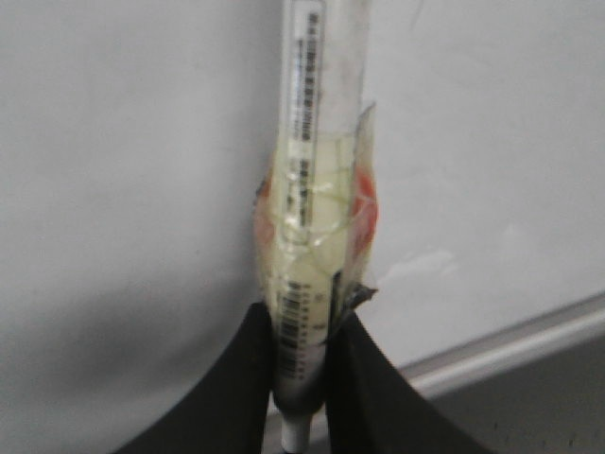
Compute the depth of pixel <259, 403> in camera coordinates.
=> about 7.3 cm
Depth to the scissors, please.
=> I don't see any scissors in this image.
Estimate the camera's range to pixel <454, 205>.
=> about 15.0 cm
